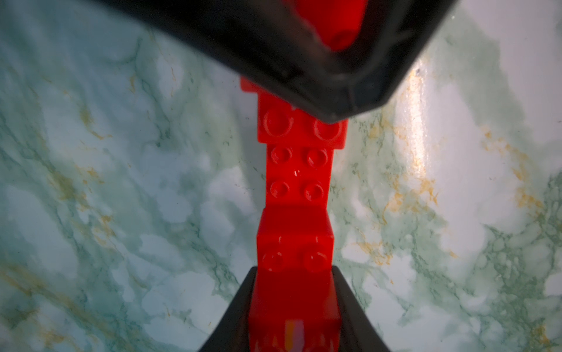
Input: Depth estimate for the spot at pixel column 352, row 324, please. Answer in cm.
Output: 5.5 centimetres
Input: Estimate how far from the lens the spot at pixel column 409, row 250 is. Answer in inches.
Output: 6.0 inches
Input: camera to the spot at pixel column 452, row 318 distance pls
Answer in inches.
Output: 6.8 inches
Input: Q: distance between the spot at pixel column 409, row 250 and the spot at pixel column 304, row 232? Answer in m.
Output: 0.122 metres
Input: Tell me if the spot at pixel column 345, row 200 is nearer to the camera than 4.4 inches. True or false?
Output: False
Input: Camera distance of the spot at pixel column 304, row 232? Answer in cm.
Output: 7.5 centimetres
